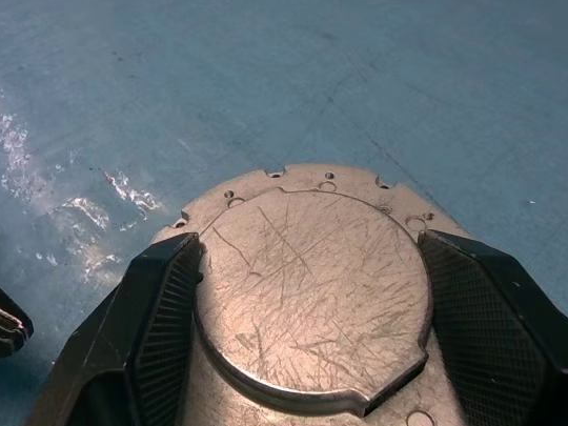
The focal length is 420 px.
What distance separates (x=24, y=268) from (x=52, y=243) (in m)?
0.013

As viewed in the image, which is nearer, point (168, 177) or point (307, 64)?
point (168, 177)

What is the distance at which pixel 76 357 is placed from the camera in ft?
0.201

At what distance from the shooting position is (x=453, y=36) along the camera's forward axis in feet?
0.800

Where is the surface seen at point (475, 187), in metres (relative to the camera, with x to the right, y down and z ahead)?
(0.080, -0.011, 0.177)

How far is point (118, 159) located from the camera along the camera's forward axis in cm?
18.0

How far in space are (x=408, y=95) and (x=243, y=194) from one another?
129 millimetres

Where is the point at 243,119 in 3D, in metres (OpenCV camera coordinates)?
(-0.020, -0.045, 0.199)

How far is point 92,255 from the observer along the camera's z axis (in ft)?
0.493

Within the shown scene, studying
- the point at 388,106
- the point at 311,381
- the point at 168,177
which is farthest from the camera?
the point at 388,106

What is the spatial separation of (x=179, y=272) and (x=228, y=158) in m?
0.103

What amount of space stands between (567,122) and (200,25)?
204 millimetres

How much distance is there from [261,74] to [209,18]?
66 mm

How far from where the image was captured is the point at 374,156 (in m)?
0.186

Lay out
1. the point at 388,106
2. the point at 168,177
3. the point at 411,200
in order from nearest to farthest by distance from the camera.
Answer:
the point at 411,200
the point at 168,177
the point at 388,106

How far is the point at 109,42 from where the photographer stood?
0.233 m

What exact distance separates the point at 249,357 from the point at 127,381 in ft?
0.096

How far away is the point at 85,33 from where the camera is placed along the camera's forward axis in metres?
0.238

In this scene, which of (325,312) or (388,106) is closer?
(325,312)

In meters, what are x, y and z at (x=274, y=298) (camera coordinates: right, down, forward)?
(-0.002, 0.019, 0.093)

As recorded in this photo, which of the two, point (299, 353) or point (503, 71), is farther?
point (503, 71)

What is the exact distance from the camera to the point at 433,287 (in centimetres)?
9.7

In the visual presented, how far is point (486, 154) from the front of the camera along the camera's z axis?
0.188m
